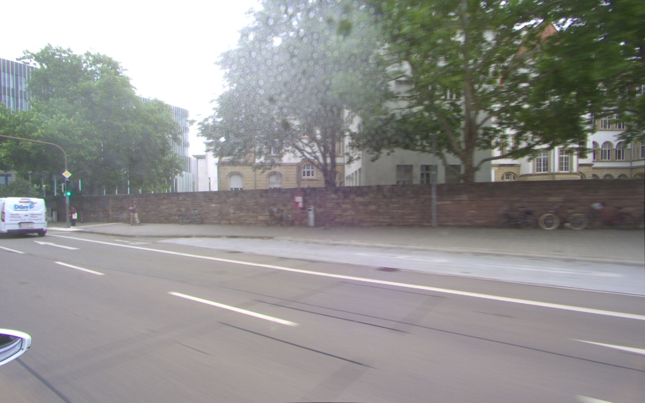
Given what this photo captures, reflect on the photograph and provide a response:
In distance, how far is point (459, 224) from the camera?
16699 mm

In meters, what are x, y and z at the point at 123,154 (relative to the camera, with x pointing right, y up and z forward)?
(-18.27, 4.66, 30.17)

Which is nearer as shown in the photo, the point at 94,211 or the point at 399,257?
the point at 399,257

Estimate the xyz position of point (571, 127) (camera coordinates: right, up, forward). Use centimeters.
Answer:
(1183, 367, 1568)

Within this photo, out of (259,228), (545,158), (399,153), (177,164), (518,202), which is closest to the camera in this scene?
(518,202)

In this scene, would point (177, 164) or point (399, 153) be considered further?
point (177, 164)

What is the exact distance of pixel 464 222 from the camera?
654 inches

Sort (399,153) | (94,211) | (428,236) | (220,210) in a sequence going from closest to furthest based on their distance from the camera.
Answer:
(428,236), (220,210), (399,153), (94,211)

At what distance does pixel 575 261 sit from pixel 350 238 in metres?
7.30

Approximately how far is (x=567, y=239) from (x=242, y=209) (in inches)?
684

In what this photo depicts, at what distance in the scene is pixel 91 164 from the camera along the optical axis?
3227cm

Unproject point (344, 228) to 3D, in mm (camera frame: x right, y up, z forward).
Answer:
(1173, -1061, 17602)

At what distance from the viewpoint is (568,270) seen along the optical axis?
806 centimetres

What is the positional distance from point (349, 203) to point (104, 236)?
1295cm

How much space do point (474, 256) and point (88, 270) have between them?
34.8ft

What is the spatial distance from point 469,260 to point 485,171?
2012cm

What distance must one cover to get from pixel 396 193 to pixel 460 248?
24.4 feet

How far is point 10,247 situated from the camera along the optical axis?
1231 cm

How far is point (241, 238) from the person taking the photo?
51.8ft

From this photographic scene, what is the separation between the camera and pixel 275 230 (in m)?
17.6

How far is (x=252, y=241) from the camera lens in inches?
572

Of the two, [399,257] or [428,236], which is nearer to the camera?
[399,257]

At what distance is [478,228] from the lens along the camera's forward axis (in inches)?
643
